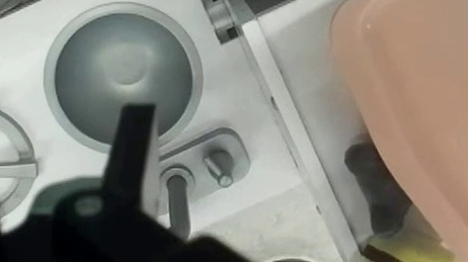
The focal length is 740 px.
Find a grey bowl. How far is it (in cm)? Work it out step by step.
Pixel: (124, 55)
Opposite edges: (45, 85), (199, 64)
Span in the image = √((199 - 45)² + (85 - 64)²) = 155 px
Real span ≈ 15.9 cm
Depth = focal length × real span / span in the image = 740 × 15.9 / 155 = 75.9 cm
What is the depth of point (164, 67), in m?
0.78
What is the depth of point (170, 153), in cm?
78.0
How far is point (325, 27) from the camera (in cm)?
38.0
